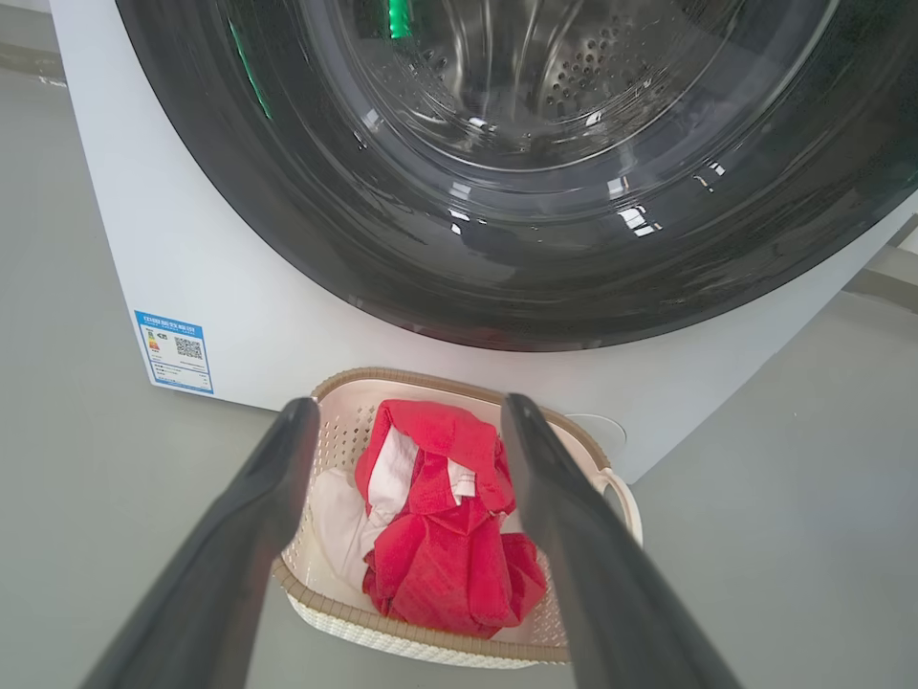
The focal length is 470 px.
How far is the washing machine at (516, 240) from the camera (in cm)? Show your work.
Physical size: about 59.1 cm
Edges: (109, 240), (885, 240)
Size in pixels = 885 - 109 = 776 px
Depth = focal length * physical size / size in pixels = 470 * 59.1 / 776 = 35.8 cm
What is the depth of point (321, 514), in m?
0.450
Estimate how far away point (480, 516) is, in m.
0.380
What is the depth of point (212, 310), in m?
0.432
